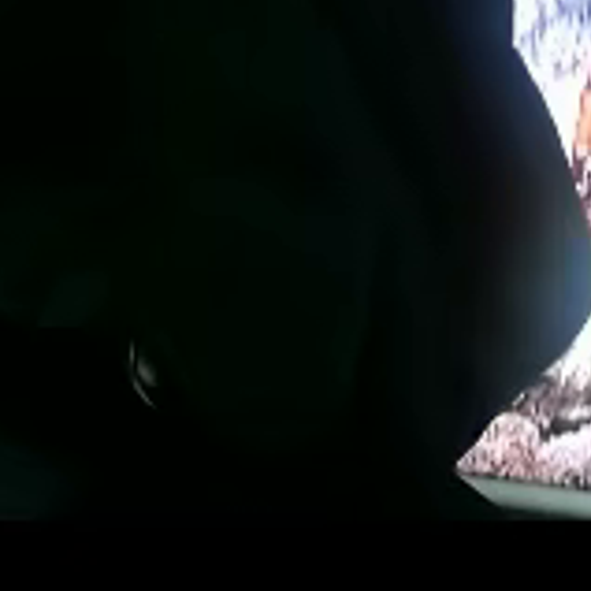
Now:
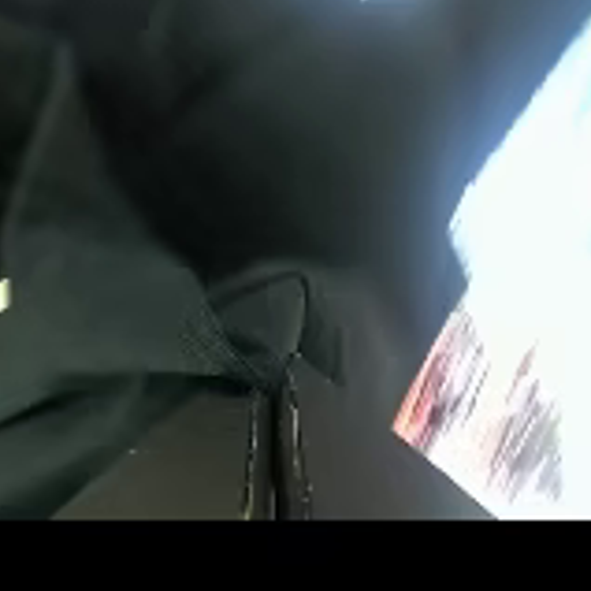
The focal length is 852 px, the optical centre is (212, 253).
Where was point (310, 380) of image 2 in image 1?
on the gripper
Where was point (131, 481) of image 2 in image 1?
on the gripper
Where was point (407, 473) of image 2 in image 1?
on the gripper
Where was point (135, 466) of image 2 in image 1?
on the gripper
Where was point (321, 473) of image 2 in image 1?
on the gripper
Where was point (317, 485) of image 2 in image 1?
on the gripper
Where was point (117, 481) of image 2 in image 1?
on the gripper
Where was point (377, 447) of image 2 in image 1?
on the gripper
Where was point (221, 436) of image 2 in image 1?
on the gripper
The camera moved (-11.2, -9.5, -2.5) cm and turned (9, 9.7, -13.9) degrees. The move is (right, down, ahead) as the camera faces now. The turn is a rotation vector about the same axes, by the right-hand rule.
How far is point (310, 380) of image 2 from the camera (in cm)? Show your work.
In image 1: it moves with the camera, so can't triangulate
Depth ≈ 14.7 cm
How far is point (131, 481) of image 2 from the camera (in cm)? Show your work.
In image 1: it moves with the camera, so can't triangulate
Depth ≈ 10.9 cm
